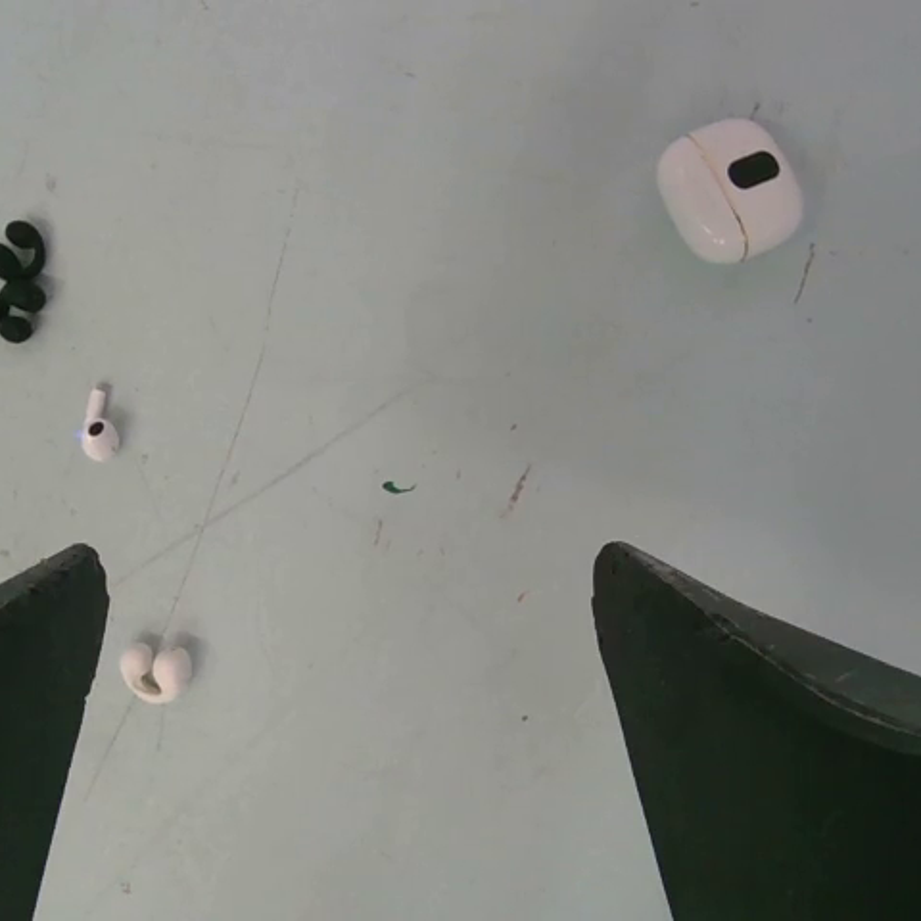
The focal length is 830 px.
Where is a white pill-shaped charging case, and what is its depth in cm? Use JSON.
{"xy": [728, 187], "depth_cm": 30.4}
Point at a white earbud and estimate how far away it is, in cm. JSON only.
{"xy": [152, 672], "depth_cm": 32.1}
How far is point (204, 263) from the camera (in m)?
0.349
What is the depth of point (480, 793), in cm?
30.2
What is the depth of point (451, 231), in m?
0.338
